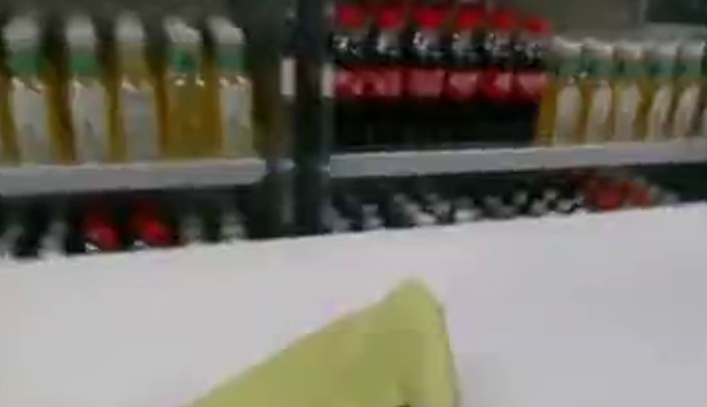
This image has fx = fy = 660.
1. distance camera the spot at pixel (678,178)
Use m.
The camera is 1.553 meters from the spot at pixel (678,178).
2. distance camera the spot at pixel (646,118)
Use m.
The camera is 1.337 meters from the spot at pixel (646,118).
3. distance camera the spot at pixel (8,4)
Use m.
The camera is 1.193 meters from the spot at pixel (8,4).
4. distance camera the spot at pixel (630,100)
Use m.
The camera is 1.307 meters from the spot at pixel (630,100).
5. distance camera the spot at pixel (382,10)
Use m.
The camera is 1.142 meters from the spot at pixel (382,10).
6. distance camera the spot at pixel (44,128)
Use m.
The camera is 1.010 meters from the spot at pixel (44,128).
